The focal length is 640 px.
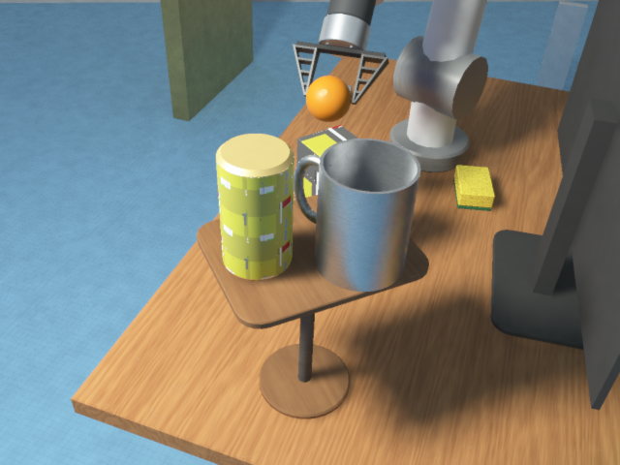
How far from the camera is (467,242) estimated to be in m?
0.981

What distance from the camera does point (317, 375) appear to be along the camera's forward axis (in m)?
0.763

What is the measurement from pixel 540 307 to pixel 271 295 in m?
0.452

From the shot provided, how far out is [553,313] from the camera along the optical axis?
0.856m

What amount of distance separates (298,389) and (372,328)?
0.143 meters

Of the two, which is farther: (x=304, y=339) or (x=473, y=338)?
(x=473, y=338)

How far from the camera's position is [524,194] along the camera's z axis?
3.570 ft

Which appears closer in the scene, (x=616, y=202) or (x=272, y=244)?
(x=272, y=244)

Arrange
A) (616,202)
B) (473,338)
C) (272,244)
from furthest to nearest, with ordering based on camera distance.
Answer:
1. (473,338)
2. (616,202)
3. (272,244)

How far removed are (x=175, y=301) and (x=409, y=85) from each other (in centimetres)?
53.2

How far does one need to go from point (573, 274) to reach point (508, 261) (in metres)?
0.092

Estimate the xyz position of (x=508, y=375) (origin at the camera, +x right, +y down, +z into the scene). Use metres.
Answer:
(0.243, 0.176, 0.784)

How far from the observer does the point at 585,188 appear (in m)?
0.770

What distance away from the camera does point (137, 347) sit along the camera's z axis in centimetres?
79.7

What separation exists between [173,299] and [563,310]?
526 millimetres

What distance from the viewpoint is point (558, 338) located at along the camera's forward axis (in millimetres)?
821

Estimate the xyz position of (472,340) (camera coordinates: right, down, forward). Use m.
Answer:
(0.210, 0.140, 0.826)

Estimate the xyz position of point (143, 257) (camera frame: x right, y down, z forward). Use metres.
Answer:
(-0.543, 0.081, 2.087)

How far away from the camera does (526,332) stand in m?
0.827

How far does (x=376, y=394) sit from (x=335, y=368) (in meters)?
0.057

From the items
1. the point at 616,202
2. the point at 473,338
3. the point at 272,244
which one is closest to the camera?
the point at 272,244

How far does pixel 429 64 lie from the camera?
1044 millimetres
